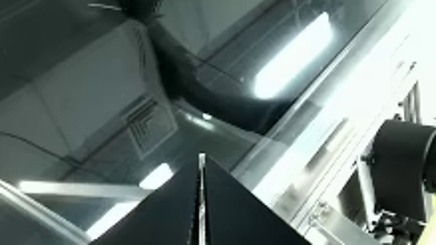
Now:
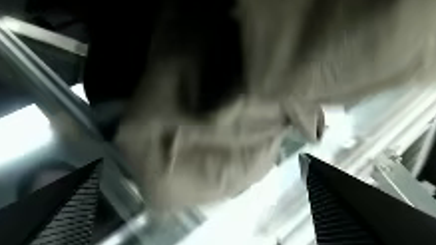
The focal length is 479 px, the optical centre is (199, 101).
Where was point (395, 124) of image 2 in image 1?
[322, 176]
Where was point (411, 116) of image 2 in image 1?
[335, 166]
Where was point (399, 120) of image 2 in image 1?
[325, 172]
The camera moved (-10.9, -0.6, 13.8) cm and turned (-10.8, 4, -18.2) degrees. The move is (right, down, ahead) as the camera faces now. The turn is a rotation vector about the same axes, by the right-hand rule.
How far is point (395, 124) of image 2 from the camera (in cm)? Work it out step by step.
In image 1: (322, 176)
Lens distortion: small
Without the rotation = (322, 176) rotated by (10.8, -4, 18.2) degrees = (271, 114)
Shift in x = 271 - 395 = -124 px
Pixels from centre = 271 - 199 = 72 px
Depth = (focal length * move right - pixels from centre * move ahead) / shift = (479 * (-10.9) - 72 * 13.8) / (-124) = (-5221.1 - 993.6) / (-124) = -6214.7 / (-124) = 50.1 cm
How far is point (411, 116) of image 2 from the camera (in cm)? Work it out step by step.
In image 1: (335, 166)
Lens distortion: small
Without the rotation = (335, 166) rotated by (10.8, -4, 18.2) degrees = (286, 109)
Shift in x = 286 - 411 = -125 px
Pixels from centre = 286 - 199 = 87 px
Depth = (focal length * move right - pixels from centre * move ahead) / shift = (479 * (-10.9) - 87 * 13.8) / (-125) = (-5221.1 - 1200.6) / (-125) = -6421.7 / (-125) = 51.4 cm
